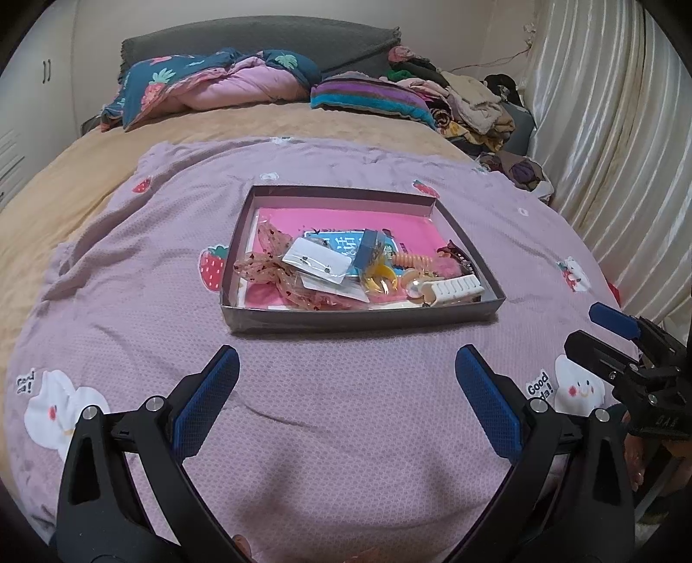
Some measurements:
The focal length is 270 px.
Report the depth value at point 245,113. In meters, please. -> Approximately 0.875 meters
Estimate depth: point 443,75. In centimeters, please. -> Approximately 150.4 centimeters
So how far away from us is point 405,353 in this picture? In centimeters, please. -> Approximately 24.5 centimeters
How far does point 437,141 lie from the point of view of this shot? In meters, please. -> Approximately 0.904 meters
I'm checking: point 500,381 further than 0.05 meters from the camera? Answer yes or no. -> Yes
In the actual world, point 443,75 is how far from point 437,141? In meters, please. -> Approximately 1.232 meters
